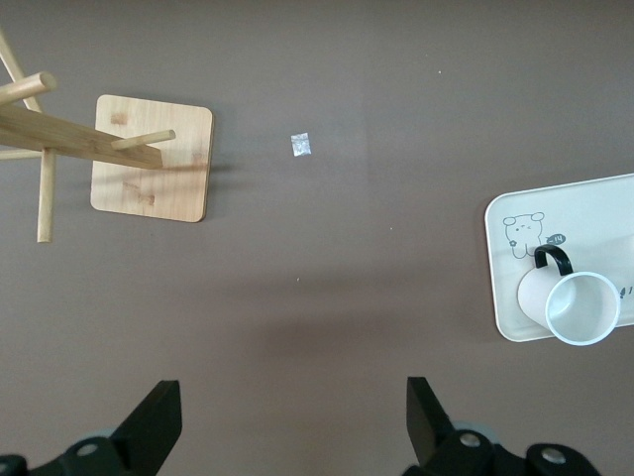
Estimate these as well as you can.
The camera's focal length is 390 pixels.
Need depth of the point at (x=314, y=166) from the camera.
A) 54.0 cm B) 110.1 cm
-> A
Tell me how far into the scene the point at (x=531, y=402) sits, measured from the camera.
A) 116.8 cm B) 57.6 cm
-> B
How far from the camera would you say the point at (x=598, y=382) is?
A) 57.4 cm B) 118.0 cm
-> A
